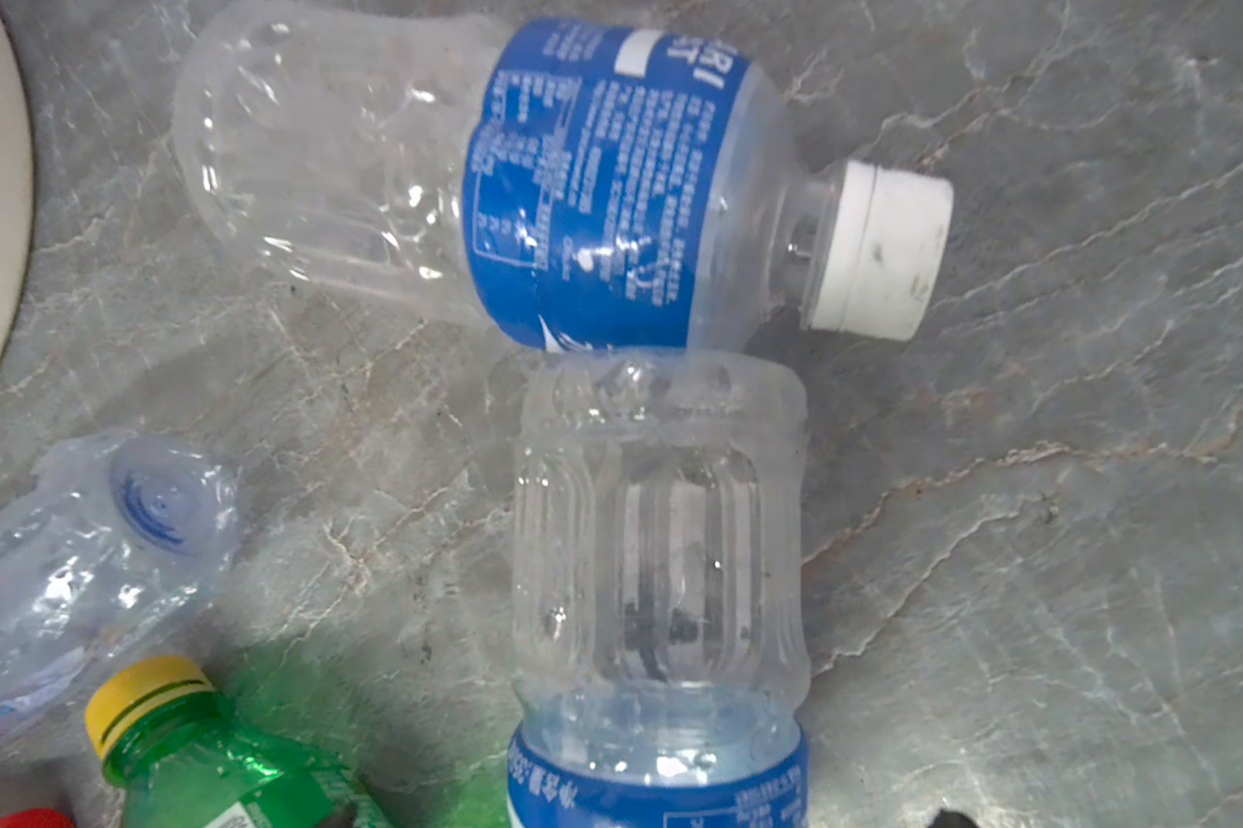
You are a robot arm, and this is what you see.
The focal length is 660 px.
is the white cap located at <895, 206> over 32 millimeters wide No
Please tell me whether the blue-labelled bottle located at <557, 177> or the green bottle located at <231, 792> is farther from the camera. green bottle
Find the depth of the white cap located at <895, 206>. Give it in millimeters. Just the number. 121
